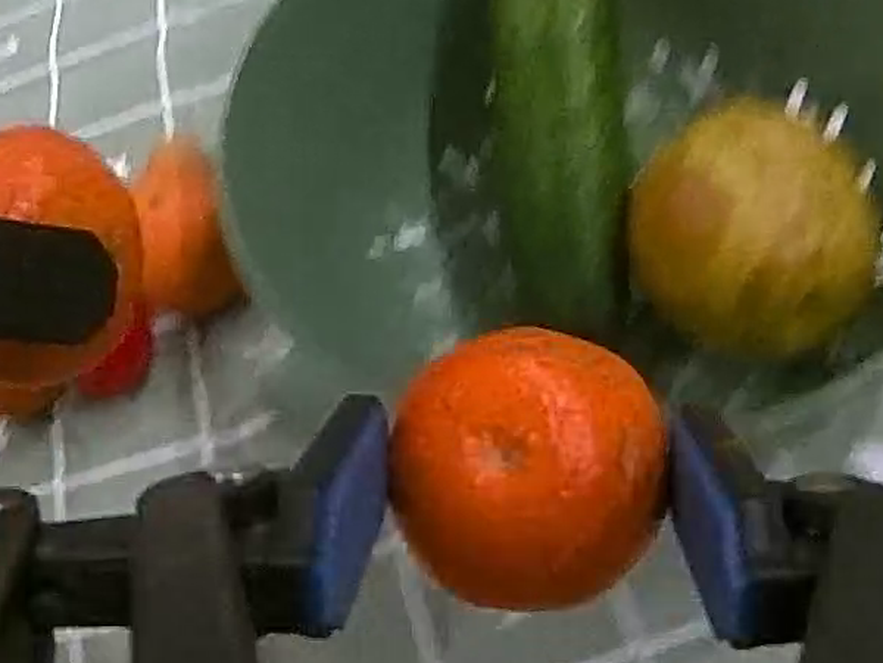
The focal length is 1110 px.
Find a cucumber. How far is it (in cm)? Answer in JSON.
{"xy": [558, 90], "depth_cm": 28.8}
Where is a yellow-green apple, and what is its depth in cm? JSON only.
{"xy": [752, 230], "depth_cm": 25.2}
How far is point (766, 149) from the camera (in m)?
0.26
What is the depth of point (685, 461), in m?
0.13
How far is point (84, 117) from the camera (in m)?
0.39
